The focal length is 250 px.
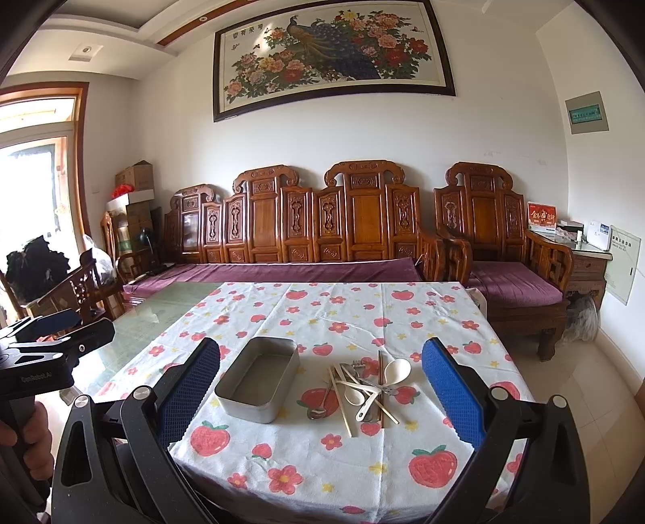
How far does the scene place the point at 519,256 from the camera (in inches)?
50.44

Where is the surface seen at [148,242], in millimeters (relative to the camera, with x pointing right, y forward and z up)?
(-1421, 1676, 248)

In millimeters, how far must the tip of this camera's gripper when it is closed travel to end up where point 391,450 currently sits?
328

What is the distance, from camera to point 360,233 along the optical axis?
5.078 feet

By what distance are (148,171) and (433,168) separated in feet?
7.954

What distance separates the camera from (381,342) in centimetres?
59.7

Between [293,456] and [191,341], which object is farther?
[191,341]

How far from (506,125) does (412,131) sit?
29.49 inches

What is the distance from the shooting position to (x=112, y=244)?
4.972ft

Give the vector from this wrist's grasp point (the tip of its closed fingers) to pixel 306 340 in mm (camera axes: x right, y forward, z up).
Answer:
(-40, 505, -142)

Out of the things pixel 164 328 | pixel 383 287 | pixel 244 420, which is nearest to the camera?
pixel 244 420

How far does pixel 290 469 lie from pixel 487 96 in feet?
6.945

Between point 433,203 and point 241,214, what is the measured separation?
52.82 inches

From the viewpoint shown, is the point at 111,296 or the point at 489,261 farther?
the point at 111,296

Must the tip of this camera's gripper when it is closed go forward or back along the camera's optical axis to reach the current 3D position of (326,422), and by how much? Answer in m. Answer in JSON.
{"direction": "forward", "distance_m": 0.255}

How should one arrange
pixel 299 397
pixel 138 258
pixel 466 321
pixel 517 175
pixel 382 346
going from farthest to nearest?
pixel 138 258 > pixel 517 175 > pixel 466 321 > pixel 382 346 > pixel 299 397

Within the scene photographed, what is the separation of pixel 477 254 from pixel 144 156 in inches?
118.44

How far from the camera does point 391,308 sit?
752mm

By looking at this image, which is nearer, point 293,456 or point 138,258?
point 293,456

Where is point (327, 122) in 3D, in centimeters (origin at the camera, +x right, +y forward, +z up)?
(4.5, 145.5, 100.5)

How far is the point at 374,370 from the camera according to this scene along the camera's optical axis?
0.505 metres

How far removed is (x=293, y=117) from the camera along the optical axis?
4.873 ft

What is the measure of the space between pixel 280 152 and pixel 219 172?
0.537 meters

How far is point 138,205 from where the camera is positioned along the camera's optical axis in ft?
5.517

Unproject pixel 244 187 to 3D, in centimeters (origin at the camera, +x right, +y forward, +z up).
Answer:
(-56.5, 168.5, 62.2)

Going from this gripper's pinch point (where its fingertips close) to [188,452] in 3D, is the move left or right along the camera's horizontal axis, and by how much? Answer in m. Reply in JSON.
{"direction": "left", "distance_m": 0.235}

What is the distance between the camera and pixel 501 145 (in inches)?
47.74
